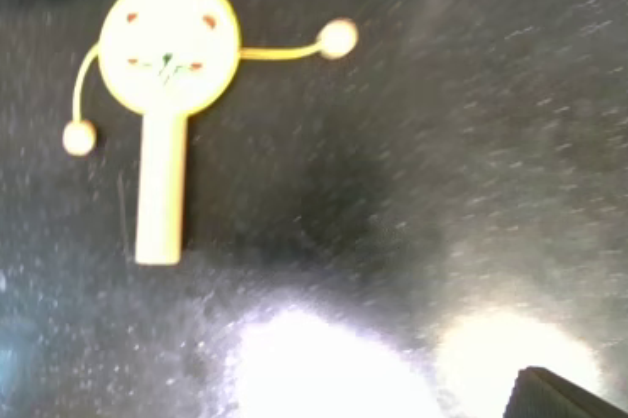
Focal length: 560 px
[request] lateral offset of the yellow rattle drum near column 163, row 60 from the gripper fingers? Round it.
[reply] left by 3 centimetres
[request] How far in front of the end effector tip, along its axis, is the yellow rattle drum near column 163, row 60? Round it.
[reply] roughly 12 centimetres
